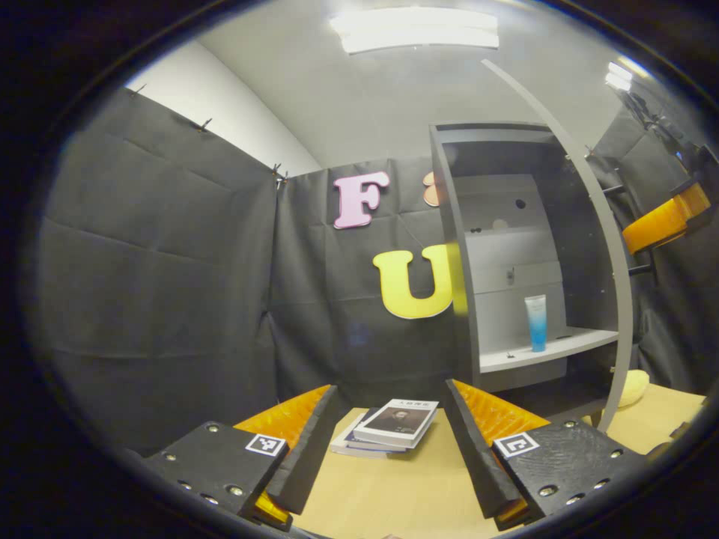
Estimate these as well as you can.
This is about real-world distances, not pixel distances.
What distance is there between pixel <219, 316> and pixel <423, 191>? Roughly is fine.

115cm

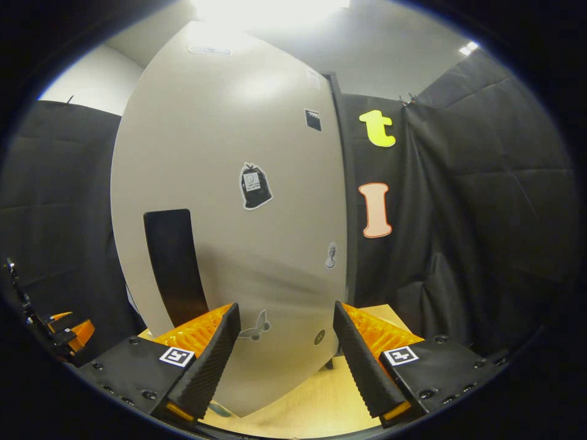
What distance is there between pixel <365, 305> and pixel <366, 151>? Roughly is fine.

93cm

